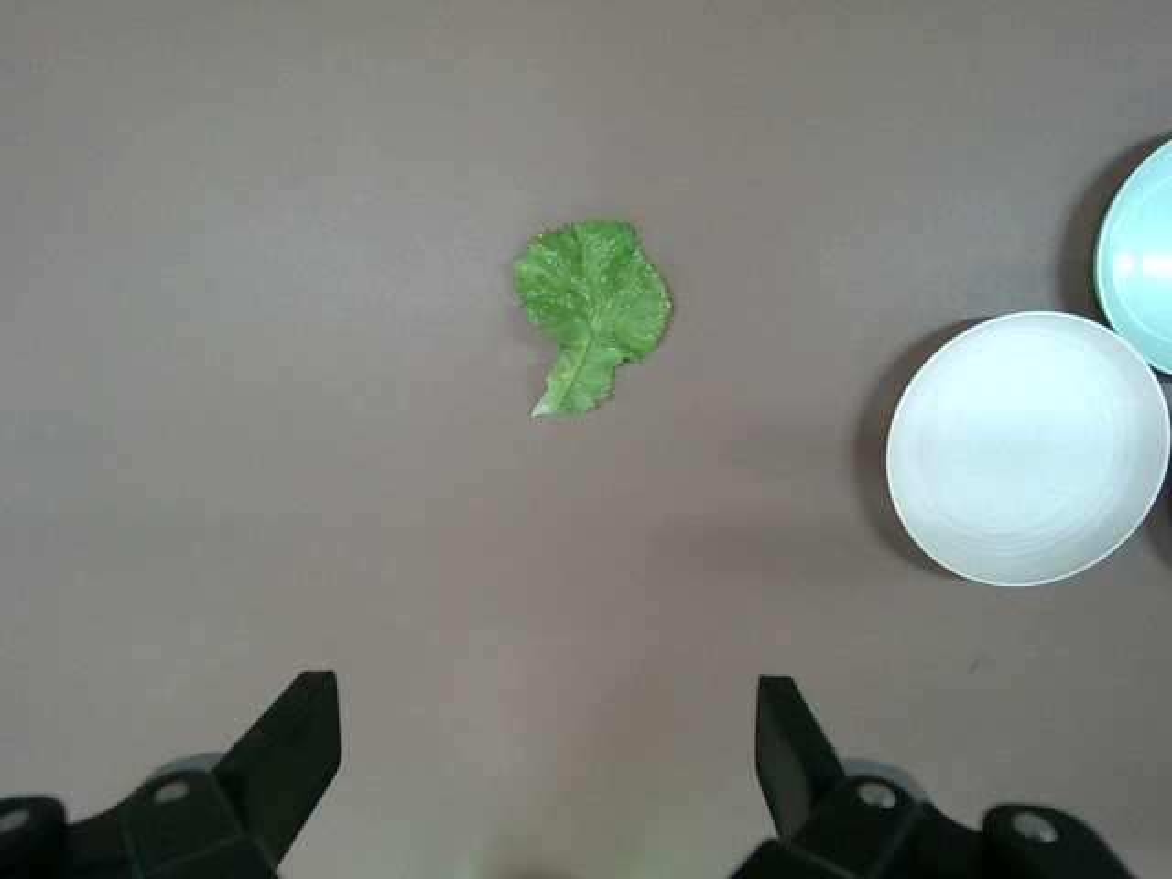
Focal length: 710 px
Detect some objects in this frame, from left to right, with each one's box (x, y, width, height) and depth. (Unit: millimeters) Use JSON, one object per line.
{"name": "green lettuce leaf", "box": [515, 220, 155, 196], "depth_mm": 579}
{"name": "white plate", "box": [886, 311, 284, 275], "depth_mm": 587}

